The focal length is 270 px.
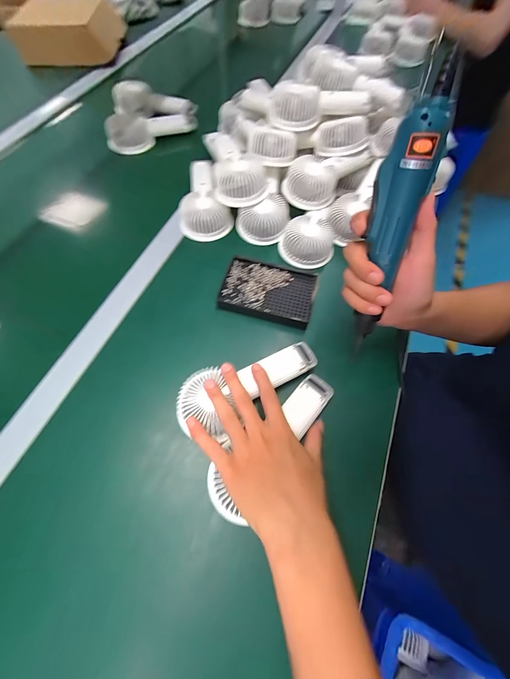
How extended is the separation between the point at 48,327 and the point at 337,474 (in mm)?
944

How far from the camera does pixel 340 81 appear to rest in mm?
446

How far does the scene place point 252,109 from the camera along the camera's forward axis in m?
0.537

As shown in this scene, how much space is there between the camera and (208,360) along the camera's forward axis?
546mm

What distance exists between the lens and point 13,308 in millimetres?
782

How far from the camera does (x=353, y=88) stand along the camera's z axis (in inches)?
17.81

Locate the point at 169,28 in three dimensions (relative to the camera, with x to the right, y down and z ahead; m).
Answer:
(-0.272, -0.993, 0.856)

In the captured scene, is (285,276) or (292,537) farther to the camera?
(285,276)

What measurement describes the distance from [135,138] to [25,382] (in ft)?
2.626

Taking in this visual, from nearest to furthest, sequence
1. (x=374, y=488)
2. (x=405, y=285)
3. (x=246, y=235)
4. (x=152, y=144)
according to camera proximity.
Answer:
1. (x=405, y=285)
2. (x=374, y=488)
3. (x=246, y=235)
4. (x=152, y=144)

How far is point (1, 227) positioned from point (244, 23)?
906 mm

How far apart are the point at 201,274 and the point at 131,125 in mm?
348

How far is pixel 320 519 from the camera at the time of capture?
222mm

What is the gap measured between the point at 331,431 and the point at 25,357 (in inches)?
37.94

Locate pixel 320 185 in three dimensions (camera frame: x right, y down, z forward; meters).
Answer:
(0.104, -0.246, 0.429)

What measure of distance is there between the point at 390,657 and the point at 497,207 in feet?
6.347

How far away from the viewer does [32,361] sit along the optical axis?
0.860 m

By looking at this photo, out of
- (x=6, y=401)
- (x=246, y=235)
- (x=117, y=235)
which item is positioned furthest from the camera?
(x=6, y=401)

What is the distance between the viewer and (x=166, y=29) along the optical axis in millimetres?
858

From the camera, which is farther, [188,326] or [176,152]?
[176,152]

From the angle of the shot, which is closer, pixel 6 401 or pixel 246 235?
pixel 246 235

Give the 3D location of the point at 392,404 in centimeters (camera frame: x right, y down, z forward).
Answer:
(18.0, 8.5, 35.3)

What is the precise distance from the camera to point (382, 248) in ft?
0.832
